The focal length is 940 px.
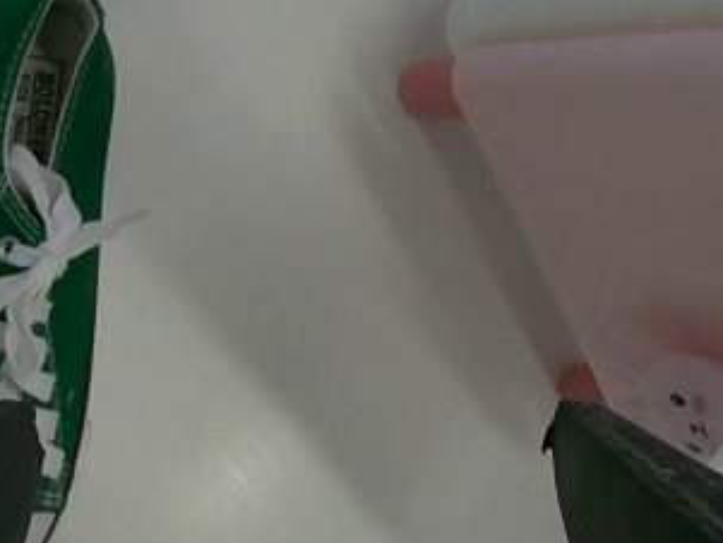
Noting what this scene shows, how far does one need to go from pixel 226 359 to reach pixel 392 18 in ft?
0.64

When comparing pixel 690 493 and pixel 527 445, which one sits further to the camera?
pixel 527 445

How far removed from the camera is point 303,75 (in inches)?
18.24

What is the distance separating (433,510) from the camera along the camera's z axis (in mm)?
557

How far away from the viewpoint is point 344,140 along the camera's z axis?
0.48m

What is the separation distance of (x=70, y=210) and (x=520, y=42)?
0.618 ft

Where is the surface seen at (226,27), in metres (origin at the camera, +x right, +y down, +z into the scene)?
(-0.062, -0.111, 0.435)

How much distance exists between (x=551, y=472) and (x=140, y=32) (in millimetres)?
381

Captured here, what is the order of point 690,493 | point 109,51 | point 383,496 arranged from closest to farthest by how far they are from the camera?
point 690,493, point 109,51, point 383,496

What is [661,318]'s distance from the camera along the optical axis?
0.40 metres

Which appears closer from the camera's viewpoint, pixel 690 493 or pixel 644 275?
pixel 690 493

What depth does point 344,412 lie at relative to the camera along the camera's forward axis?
1.663 feet

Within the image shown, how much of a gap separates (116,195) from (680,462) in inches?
13.39

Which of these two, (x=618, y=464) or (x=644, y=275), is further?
(x=644, y=275)

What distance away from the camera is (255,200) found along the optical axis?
1.499 ft

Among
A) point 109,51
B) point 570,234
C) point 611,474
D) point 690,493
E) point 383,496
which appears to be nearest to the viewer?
point 690,493

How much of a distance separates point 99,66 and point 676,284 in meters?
0.24

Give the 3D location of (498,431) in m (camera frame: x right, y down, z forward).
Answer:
(0.084, 0.099, 0.580)

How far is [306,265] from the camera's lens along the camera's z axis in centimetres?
47.9

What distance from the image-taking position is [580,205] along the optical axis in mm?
395

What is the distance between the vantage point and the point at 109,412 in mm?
426

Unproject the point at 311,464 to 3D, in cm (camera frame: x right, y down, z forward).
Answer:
(-2.7, 10.4, 49.9)

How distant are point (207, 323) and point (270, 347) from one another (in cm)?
3.8
